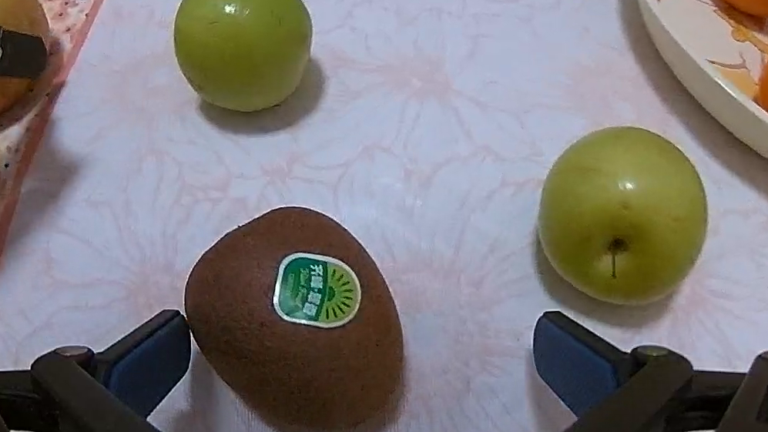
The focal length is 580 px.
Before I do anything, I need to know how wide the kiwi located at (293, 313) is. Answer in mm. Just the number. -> 50
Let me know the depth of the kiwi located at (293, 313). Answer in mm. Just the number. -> 134
